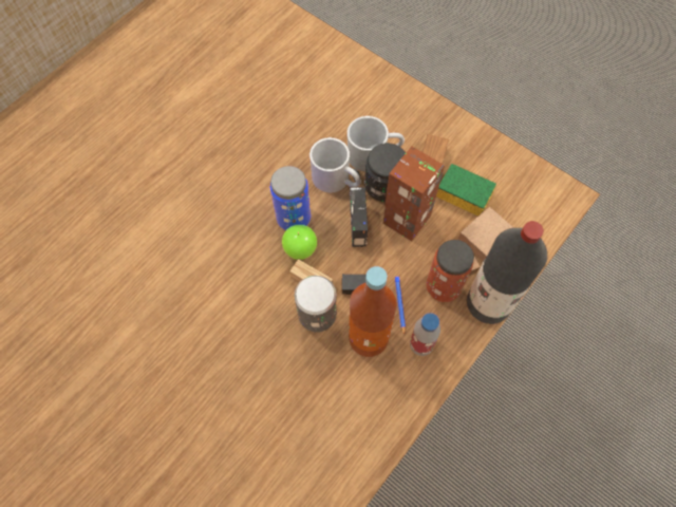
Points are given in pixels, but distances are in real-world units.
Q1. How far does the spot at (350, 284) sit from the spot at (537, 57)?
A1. Roughly 158.3 centimeters in a straight line.

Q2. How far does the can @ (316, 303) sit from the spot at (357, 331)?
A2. Roughly 9.3 centimeters in a straight line.

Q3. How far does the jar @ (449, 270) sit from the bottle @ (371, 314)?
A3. Roughly 18.5 centimeters in a straight line.

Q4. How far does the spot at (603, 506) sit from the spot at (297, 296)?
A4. Roughly 117.1 centimeters in a straight line.

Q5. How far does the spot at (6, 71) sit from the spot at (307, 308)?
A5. Roughly 86.8 centimeters in a straight line.

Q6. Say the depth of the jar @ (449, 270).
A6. The depth is 109.1 centimeters.

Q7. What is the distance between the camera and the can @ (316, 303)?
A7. Estimated at 110.5 centimeters.

